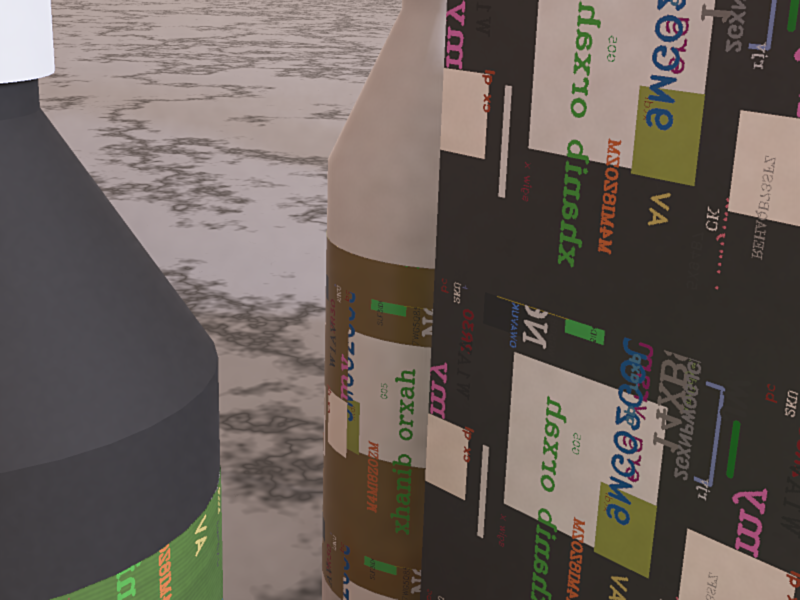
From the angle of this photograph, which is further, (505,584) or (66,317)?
(505,584)

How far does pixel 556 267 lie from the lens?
0.629 feet

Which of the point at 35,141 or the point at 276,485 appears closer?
the point at 35,141

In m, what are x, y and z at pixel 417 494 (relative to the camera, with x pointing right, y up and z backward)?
(0.004, -0.044, -0.254)

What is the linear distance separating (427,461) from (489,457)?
1.8cm

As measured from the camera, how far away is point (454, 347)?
21.4 centimetres

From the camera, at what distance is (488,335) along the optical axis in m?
0.207

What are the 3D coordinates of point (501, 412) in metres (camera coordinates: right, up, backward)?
(0.019, -0.021, -0.208)

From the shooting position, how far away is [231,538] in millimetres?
330

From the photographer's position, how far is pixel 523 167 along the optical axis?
0.193 m

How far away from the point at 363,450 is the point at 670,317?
0.101 m

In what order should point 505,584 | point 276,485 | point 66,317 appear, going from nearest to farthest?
point 66,317, point 505,584, point 276,485

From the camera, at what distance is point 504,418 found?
20.8 cm

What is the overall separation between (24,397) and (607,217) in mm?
100

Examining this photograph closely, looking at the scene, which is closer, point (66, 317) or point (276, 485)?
point (66, 317)

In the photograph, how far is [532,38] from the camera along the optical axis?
186 millimetres

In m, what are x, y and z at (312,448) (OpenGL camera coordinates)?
(-0.031, -0.052, -0.390)

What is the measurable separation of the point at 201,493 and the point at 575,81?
3.54 inches

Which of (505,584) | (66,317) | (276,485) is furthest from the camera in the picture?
(276,485)

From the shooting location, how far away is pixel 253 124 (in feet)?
3.470

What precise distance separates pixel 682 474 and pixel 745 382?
0.021 metres

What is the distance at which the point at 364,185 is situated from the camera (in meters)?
0.239
